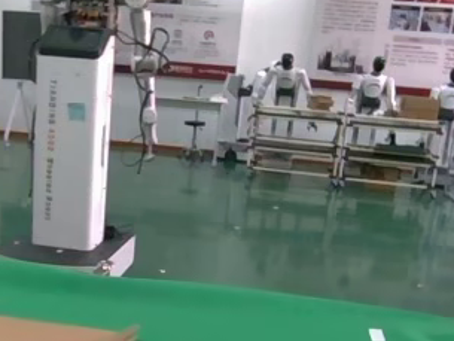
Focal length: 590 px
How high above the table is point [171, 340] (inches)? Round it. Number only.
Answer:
0
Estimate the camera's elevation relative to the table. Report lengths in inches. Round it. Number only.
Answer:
11
